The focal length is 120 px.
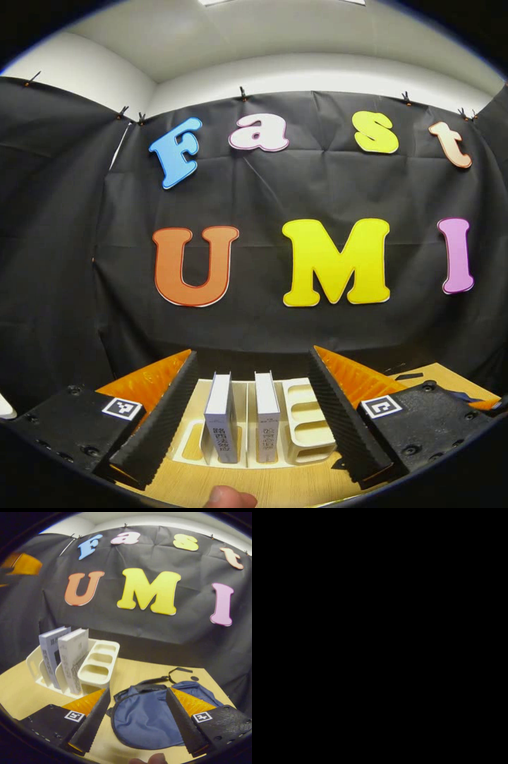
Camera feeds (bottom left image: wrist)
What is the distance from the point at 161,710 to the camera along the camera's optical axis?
298mm

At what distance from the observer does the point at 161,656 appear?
0.697 meters

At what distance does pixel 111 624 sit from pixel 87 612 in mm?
196

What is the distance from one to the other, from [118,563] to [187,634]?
0.698m

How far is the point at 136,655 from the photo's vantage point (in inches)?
29.08

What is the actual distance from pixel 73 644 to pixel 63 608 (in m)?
0.626

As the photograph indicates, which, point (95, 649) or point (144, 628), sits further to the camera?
point (144, 628)

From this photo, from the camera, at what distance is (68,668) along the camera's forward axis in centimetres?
32.0

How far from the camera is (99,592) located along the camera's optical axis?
707mm

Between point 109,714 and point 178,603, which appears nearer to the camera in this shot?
point 109,714

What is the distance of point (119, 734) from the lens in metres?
0.210

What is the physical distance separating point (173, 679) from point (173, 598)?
1.727 ft

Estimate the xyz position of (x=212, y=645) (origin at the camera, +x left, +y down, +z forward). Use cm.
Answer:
(-54.5, 4.0, 58.4)

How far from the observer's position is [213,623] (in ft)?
1.806

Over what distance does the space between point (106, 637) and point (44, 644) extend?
1.538 feet

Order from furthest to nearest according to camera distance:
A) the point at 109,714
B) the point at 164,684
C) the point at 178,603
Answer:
the point at 178,603
the point at 164,684
the point at 109,714

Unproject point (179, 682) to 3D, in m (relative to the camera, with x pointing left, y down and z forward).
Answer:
(-0.257, 0.241, 0.471)

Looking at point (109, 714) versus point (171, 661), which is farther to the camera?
point (171, 661)

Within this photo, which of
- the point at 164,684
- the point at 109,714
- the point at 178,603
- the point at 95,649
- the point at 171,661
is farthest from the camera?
the point at 171,661

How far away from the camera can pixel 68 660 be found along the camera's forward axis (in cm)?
31.2

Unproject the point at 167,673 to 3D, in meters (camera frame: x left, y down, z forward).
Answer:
(-0.241, 0.234, 0.611)

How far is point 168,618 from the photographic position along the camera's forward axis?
63.0cm

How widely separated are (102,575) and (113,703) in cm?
82.9
